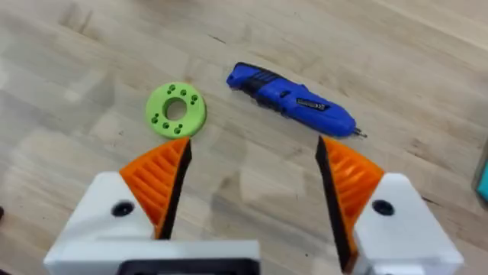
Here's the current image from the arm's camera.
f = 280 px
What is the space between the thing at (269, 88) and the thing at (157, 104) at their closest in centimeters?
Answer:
4
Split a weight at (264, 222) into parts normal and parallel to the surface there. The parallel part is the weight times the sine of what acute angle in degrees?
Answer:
0
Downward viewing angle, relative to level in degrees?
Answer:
79
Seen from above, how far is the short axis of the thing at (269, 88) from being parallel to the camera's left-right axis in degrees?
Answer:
64
